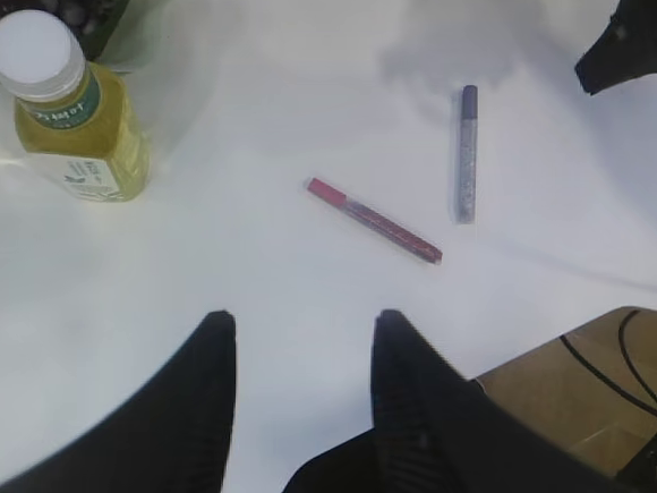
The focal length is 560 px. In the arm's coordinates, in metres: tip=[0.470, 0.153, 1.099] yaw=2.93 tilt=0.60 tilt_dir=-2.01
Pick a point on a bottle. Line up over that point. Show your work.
Bottle: at (76, 127)
Going straight down, the gripper lands at: (236, 328)
Offset right in the image: about -0.100 m
Offset up in the image: about 0.112 m
Image right, in the arm's axes = (cos(yaw), sin(yaw)) = (cos(2.93), sin(2.93)) = (-0.978, 0.210)
Image up, in the arm's axes = (-sin(yaw), cos(yaw)) = (-0.210, -0.978)
Move = offset right * image right + offset up * image up = -0.100 * (-0.978, 0.210) + 0.112 * (-0.210, -0.978) = (0.074, -0.131) m
New position = tip + move = (0.470, 0.153) + (0.074, -0.131) = (0.544, 0.022) m
Distance to move = sqrt(0.074^2 + (-0.131)^2) = 0.150 m
Already lined up (within 0.02 m)? 0.150 >= 0.02, so no
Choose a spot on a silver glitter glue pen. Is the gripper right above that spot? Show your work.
Silver glitter glue pen: at (469, 104)
Going straight down, the gripper lands at: (236, 328)
Offset right in the image: about 0.207 m
Offset up in the image: about 0.203 m
Image right, in the arm's axes = (cos(yaw), sin(yaw)) = (cos(2.93), sin(2.93)) = (-0.978, 0.210)
Image up, in the arm's axes = (-sin(yaw), cos(yaw)) = (-0.210, -0.978)
Move = offset right * image right + offset up * image up = 0.207 * (-0.978, 0.210) + 0.203 * (-0.210, -0.978) = (-0.245, -0.155) m
New position = tip + move = (0.470, 0.153) + (-0.245, -0.155) = (0.225, -0.002) m
Distance to move = sqrt((-0.245)^2 + (-0.155)^2) = 0.290 m
Lined up (within 0.02 m)? 0.290 >= 0.02, so no
